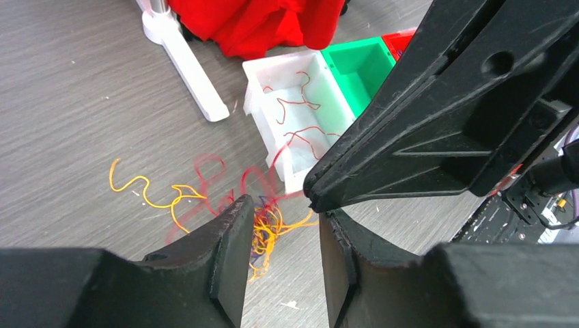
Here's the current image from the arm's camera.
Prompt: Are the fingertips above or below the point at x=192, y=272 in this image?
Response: Above

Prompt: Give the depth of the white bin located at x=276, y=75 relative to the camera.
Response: Approx. 0.438 m

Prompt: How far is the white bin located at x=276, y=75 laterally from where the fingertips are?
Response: 0.017 m to the left

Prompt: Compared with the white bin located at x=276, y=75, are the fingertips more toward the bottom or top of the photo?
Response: Bottom

